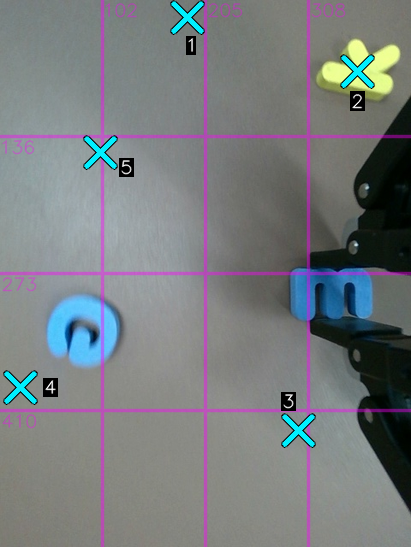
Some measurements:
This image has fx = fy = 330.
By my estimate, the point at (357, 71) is 14.9 centimetres from the camera.
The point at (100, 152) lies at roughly 15.2 centimetres from the camera.
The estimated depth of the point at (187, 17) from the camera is 15.0 centimetres.
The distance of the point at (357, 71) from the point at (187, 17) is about 8.2 centimetres.
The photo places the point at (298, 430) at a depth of 16.7 centimetres.
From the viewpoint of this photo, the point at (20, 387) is 15.7 centimetres away.
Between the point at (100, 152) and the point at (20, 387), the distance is 11.8 centimetres.
